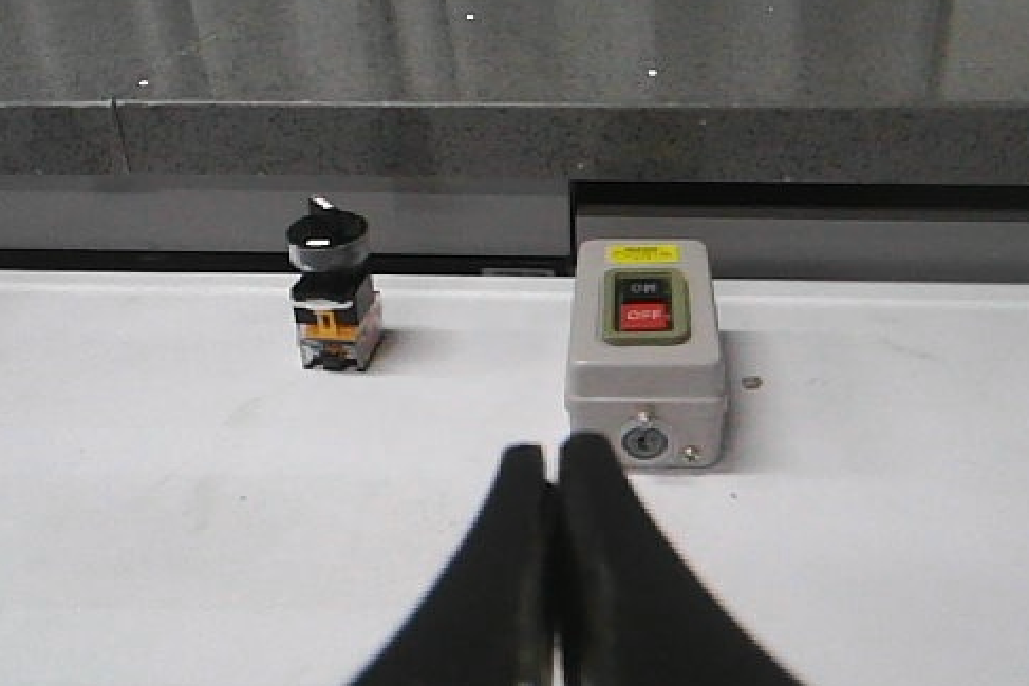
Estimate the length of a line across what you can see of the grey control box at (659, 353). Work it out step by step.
Physical size ≈ 5.5 cm
Endpoints: (569, 353), (721, 353)
Size in pixels = 721 - 569 = 152 px
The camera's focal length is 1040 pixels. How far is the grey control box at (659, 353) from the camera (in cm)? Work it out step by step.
Depth = focal length * physical size / size in pixels = 1040 * 5.5 / 152 = 37.6 cm
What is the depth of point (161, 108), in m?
0.506
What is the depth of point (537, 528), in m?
0.091
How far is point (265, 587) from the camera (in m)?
0.349
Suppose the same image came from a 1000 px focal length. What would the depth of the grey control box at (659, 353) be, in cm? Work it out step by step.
Depth = focal length * physical size / size in pixels = 1000 * 5.5 / 152 = 36.2 cm
